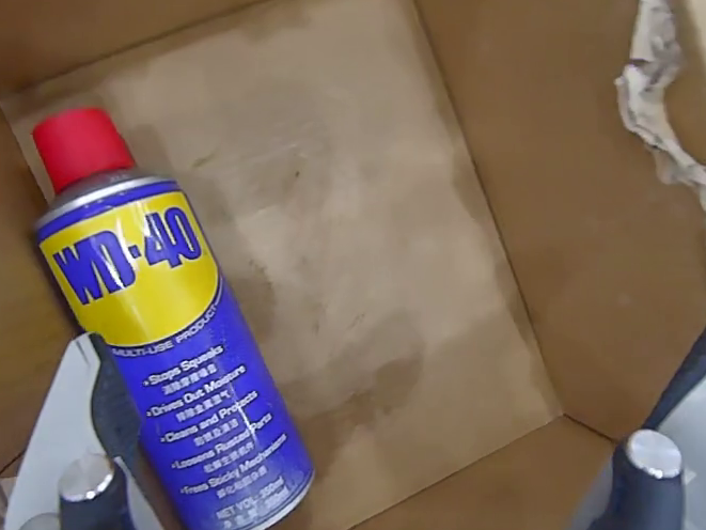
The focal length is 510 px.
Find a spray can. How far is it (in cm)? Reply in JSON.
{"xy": [172, 336], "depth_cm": 20.7}
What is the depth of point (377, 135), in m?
0.28
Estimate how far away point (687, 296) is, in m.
0.18
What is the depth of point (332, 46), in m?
0.27
